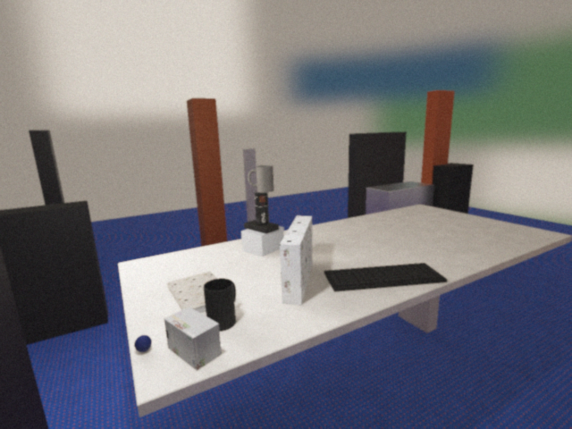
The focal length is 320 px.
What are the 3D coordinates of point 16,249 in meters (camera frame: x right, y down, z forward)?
(-1.485, 0.195, 1.767)

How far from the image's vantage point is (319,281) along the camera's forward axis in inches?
40.42

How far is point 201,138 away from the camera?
2307mm

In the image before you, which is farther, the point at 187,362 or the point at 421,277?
the point at 421,277

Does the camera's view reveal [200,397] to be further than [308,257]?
Yes

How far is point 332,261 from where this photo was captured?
118.5 cm

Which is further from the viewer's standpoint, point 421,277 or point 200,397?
point 200,397

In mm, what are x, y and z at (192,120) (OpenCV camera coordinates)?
(-669, -675, 2297)

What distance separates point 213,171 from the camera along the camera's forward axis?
2397 millimetres

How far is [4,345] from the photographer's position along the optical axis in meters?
0.953

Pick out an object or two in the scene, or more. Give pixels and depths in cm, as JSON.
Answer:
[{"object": "can", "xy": [262, 208], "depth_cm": 126.3}, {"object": "ball", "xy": [143, 343], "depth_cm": 70.4}, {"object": "box", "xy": [261, 228], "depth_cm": 125.6}]

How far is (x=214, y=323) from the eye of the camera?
0.684 metres

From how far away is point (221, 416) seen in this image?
53.64 inches

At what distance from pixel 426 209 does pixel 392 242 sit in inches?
26.43

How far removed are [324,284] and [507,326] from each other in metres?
1.564

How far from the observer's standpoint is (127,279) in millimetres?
1092

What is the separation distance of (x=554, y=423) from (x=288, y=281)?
4.319 ft

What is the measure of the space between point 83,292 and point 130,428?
3.201 feet
